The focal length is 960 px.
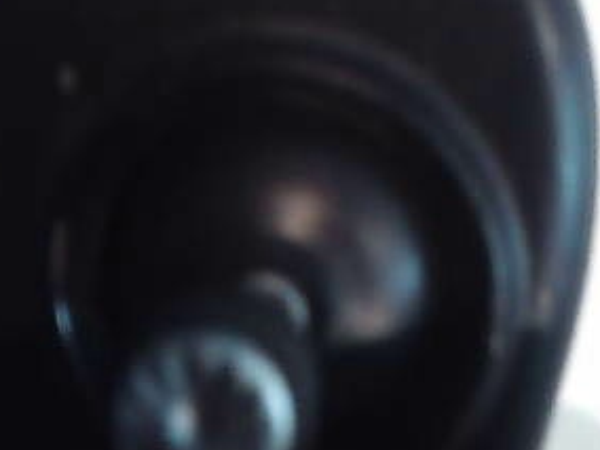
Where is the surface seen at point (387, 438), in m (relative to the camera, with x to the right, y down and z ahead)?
(0.006, 0.014, 0.064)

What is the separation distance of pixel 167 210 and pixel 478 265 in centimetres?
2.1

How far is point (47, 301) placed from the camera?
6.4 cm

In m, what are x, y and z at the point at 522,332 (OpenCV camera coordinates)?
(0.015, 0.007, 0.062)

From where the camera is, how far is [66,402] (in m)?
0.065

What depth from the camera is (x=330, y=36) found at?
2.37 inches

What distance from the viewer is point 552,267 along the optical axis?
6.1cm

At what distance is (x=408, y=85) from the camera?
0.197ft

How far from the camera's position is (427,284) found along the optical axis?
6.2 cm

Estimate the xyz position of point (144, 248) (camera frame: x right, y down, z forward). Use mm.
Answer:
(-10, 2, 64)

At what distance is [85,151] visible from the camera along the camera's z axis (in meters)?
0.063

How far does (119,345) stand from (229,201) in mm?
12

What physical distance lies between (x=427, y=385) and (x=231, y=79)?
0.94 inches

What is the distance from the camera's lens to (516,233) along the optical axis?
6.0cm

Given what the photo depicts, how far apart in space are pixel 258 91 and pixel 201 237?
0.033ft

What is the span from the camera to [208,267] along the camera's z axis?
2.45 inches
